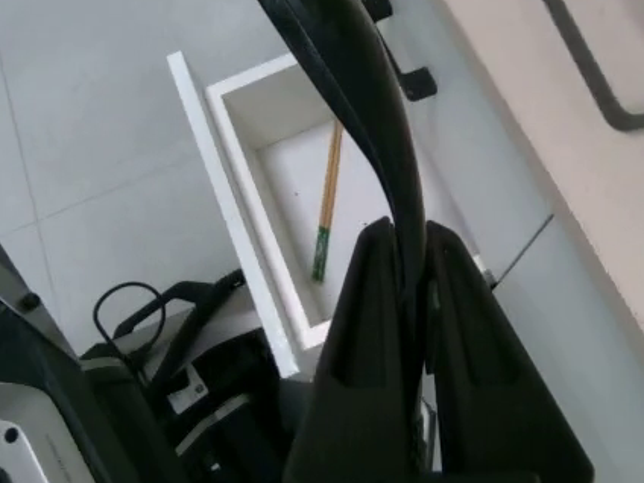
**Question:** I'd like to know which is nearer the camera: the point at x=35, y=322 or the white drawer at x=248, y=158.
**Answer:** point at x=35, y=322

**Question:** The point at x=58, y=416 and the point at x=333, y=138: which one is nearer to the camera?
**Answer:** point at x=58, y=416

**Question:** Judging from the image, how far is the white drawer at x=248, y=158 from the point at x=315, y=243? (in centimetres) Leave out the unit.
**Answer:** 14.5

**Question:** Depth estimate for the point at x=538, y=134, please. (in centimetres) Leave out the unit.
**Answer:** 20.9

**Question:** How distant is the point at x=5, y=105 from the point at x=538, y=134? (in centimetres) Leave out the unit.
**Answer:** 154.4

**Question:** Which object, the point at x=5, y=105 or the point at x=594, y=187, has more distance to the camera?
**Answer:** point at x=5, y=105

